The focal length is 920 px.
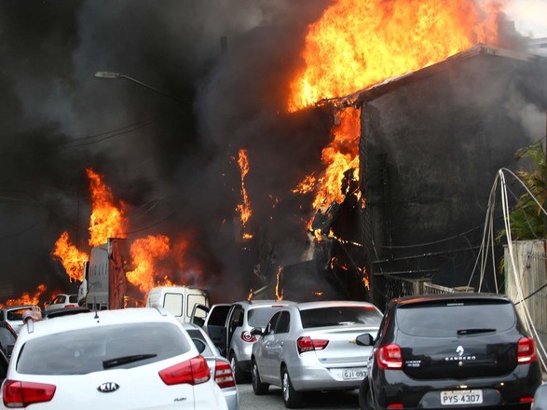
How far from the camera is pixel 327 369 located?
40.4 ft

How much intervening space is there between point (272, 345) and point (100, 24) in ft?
88.4

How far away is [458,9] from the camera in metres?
27.1

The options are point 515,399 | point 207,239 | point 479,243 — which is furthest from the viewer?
point 207,239

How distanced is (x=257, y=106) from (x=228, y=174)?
320 centimetres

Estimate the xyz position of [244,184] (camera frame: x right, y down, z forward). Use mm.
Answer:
(-1043, -724, 33147)

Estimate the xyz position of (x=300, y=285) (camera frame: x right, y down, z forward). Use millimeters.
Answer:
(795, 2371, 27010)

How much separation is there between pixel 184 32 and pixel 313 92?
9.63 meters

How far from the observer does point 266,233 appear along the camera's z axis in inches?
1211

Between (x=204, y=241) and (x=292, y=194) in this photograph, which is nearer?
(x=292, y=194)

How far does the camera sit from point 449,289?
55.6 ft

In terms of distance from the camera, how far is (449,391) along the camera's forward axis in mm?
8549

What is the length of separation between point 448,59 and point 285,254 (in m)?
8.13

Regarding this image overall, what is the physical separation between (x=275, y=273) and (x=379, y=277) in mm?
4754

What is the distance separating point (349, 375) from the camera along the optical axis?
12262 millimetres

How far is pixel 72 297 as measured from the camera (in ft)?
134

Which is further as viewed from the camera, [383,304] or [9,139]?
[9,139]

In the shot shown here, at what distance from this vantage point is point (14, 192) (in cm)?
4724

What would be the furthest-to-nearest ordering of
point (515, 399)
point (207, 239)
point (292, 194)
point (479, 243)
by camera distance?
1. point (207, 239)
2. point (292, 194)
3. point (479, 243)
4. point (515, 399)

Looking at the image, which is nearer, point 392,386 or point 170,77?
point 392,386

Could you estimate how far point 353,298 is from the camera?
26.7 m

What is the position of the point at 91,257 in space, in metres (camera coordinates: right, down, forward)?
(-7.34, 2.13, 37.02)

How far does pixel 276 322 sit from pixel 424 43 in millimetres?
15100
